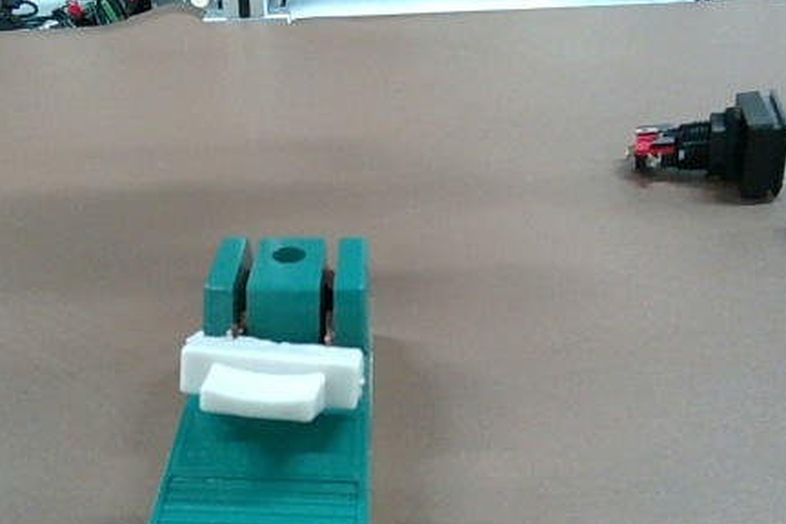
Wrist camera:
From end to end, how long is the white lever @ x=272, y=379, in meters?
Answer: 0.041 m
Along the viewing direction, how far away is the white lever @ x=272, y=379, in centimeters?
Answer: 15.4 cm
